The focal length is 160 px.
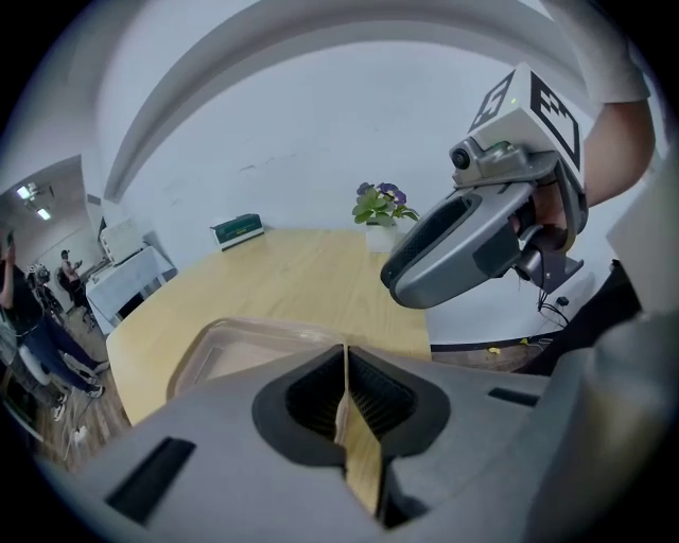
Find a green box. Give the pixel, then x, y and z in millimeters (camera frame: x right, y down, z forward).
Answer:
(236, 228), at (-342, -133, 453)

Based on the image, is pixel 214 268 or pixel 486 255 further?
pixel 214 268

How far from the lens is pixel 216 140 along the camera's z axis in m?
0.424

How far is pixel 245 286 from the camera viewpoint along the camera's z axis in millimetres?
282

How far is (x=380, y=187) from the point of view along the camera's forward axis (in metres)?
0.288

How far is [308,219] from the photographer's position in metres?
0.535

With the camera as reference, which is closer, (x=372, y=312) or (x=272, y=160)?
(x=372, y=312)

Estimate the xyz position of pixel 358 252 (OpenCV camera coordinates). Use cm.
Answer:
(3.6, -3.8, 36.1)

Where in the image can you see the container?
(228, 345)

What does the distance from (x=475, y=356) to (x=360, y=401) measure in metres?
1.044

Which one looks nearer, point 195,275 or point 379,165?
point 195,275

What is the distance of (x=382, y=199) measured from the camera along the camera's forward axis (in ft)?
0.887

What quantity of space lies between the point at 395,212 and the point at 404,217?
28 millimetres

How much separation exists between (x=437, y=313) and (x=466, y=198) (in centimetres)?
66.8

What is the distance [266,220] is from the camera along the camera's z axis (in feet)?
1.874

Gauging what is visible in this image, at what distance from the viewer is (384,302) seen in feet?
0.743

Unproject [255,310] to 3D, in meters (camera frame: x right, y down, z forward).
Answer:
(-0.136, 0.064, 0.229)

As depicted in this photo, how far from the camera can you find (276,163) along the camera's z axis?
1.489 feet

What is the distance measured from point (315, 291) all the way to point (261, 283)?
11.4 cm
